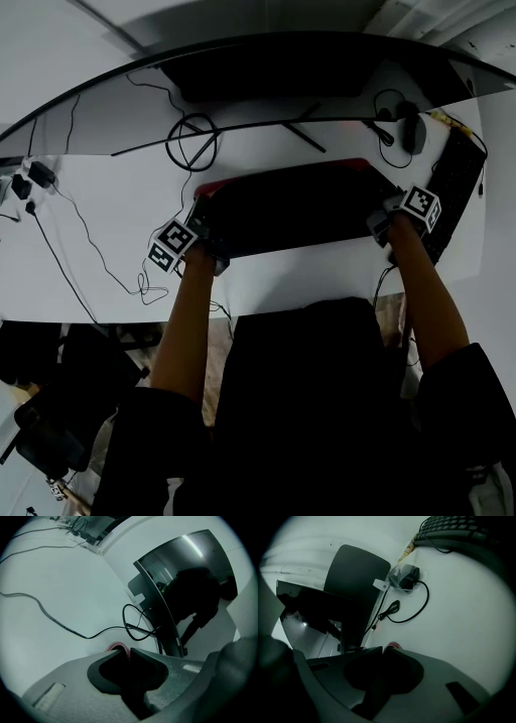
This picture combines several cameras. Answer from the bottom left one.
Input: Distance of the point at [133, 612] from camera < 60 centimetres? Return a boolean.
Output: True
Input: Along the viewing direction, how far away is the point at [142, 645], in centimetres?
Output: 19.3 centimetres.
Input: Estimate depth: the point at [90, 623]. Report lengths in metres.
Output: 0.099 metres.
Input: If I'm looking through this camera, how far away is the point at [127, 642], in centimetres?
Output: 14.8 centimetres.
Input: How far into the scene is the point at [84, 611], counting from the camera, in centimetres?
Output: 9.8 centimetres.
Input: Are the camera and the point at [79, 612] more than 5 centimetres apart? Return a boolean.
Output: True
